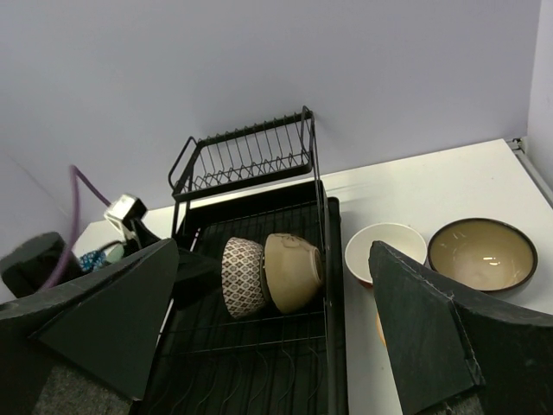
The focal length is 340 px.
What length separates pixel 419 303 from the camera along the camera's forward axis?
0.307ft

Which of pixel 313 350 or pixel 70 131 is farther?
pixel 70 131

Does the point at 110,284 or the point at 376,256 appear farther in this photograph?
the point at 376,256

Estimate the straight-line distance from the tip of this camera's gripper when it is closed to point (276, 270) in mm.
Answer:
290

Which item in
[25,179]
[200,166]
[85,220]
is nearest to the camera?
[200,166]

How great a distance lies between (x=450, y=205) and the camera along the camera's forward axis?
595mm

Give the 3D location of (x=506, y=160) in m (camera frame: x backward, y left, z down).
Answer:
(-0.630, -0.418, -0.085)

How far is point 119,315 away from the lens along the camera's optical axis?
99 mm

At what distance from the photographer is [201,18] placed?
23.75 inches

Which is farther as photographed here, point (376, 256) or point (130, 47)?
point (130, 47)

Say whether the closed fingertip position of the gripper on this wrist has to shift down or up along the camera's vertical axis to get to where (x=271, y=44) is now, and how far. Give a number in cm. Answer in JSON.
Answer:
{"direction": "up", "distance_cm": 31.3}

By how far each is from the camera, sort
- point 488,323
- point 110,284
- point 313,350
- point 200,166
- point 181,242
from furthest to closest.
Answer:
point 200,166
point 181,242
point 313,350
point 110,284
point 488,323

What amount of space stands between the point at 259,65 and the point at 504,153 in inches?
19.57

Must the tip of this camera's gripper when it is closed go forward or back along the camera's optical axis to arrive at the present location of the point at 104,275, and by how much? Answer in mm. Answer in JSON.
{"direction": "back", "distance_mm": 50}

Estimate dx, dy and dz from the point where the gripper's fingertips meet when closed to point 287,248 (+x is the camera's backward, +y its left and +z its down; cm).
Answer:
(-29.8, -1.1, 3.8)

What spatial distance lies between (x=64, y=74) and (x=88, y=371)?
0.812 m

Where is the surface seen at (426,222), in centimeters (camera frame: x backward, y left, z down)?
(-58.4, -24.7, 2.9)

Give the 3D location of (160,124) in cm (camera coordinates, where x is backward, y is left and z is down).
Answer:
(-75.8, 27.5, -18.2)

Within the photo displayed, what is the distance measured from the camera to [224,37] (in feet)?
2.037

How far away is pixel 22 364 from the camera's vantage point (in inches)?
2.49

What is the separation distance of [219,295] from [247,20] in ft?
1.589

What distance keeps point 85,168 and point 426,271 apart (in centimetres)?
95.3

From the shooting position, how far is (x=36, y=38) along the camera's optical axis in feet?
2.186

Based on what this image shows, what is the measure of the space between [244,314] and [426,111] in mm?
511

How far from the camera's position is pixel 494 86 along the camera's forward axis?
61.5 cm

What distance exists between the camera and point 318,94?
0.669m

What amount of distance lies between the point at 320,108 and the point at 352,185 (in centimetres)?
17.3
